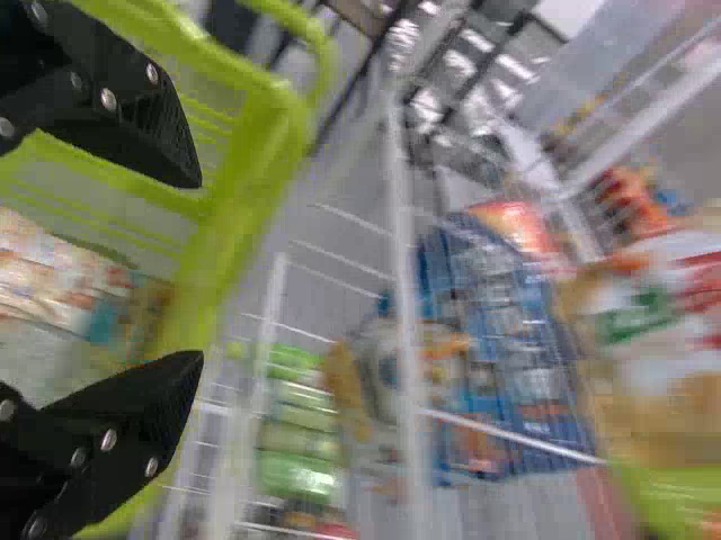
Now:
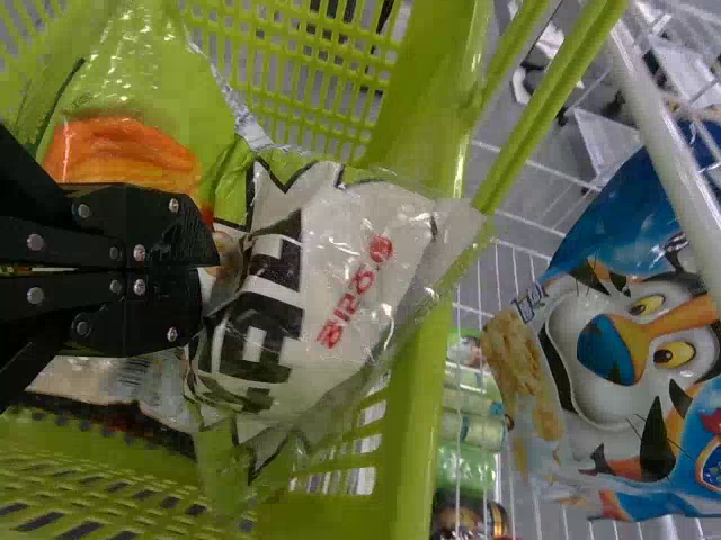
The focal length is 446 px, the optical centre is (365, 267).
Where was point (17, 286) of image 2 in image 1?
on the gripper
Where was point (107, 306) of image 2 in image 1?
on the gripper
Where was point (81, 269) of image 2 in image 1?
on the gripper
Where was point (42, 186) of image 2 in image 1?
on the gripper
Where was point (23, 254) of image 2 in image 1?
on the gripper
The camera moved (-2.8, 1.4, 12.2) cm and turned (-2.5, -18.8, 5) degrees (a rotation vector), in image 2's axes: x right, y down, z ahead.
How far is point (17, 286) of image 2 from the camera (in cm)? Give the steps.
In image 1: it moves with the camera, so can't triangulate
Estimated depth ≈ 9.2 cm
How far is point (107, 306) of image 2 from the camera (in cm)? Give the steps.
In image 1: it moves with the camera, so can't triangulate
Estimated depth ≈ 11.8 cm
